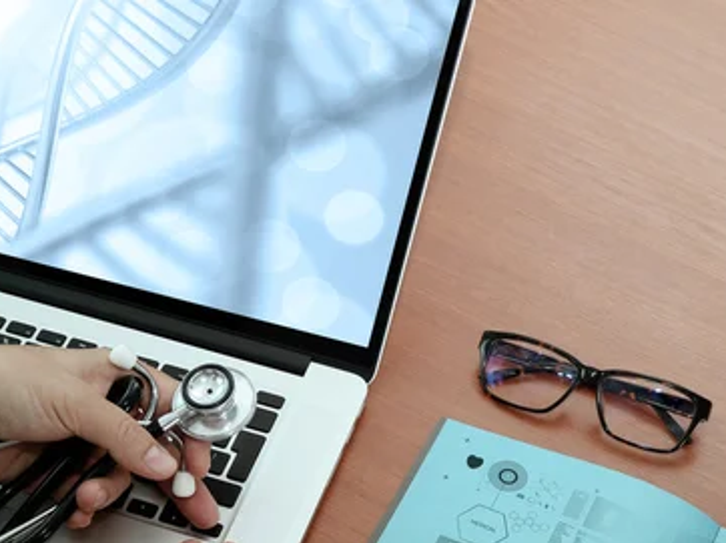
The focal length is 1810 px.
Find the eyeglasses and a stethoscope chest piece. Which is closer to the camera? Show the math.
Eyeglasses: at (614, 391), depth ≈ 111.1 cm
Stethoscope chest piece: at (215, 403), depth ≈ 98.9 cm
Compare the depths: 98.9 < 111.1
Closer to the camera: stethoscope chest piece
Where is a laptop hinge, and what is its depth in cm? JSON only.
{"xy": [97, 305], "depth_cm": 112.5}
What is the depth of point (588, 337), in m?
1.135
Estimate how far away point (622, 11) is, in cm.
129.9
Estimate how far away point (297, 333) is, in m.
1.098
